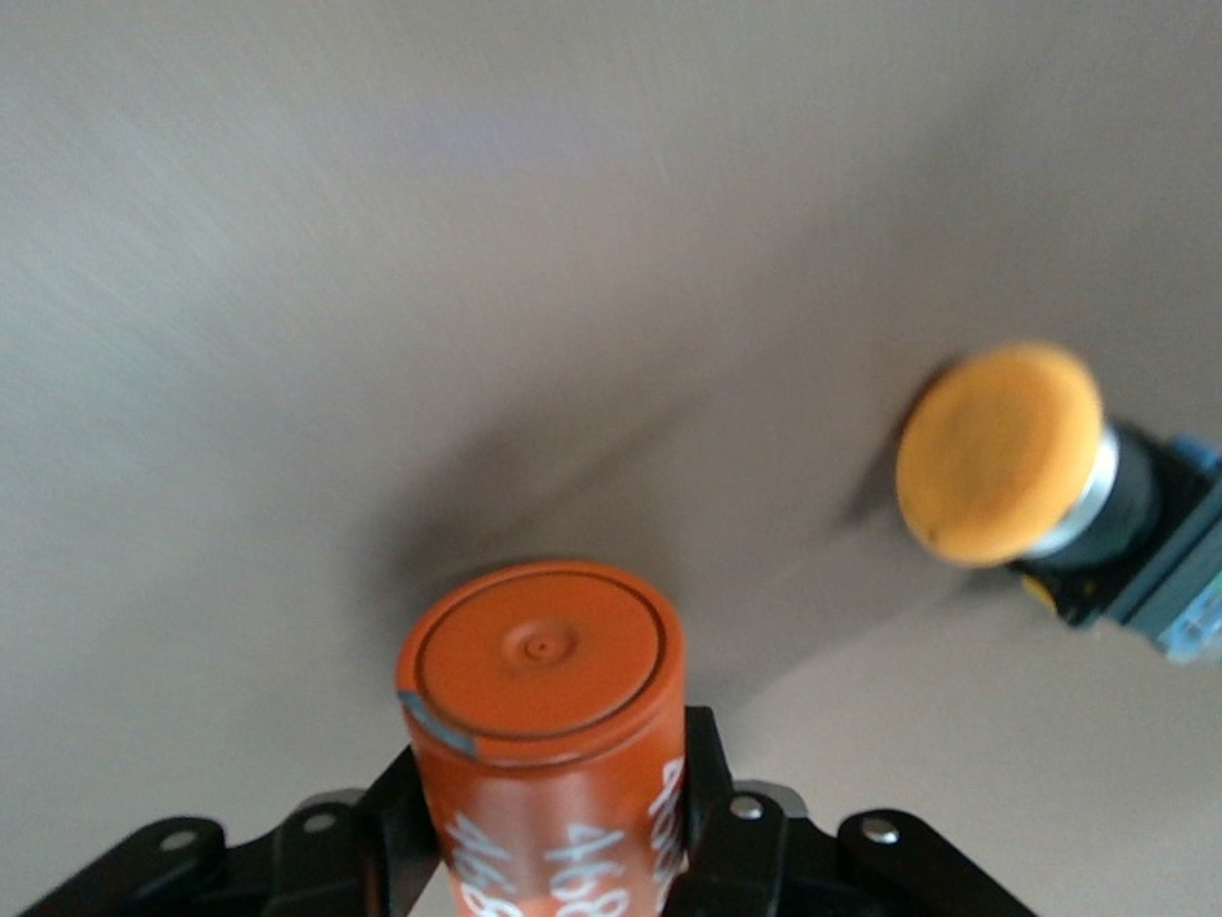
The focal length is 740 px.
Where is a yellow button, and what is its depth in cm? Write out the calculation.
Pixel: (999, 444)
Opposite edges: (914, 534), (1084, 364)
Size in the image = √((1084 − 914)² + (534 − 364)²) = 240 px
Real size ≈ 4.1 cm
Distance from the camera = focal length × real size / size in the image = 740 × 4.1 / 240 = 12.6 cm
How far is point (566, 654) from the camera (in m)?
0.116
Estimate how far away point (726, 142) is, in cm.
11.8
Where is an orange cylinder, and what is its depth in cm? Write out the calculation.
Pixel: (541, 677)
Opposite edges: (411, 739), (682, 739)
Size in the image = 682 − 411 = 271 px
Real size ≈ 4.1 cm
Distance from the camera = focal length × real size / size in the image = 740 × 4.1 / 271 = 11.2 cm
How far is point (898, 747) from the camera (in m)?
0.183
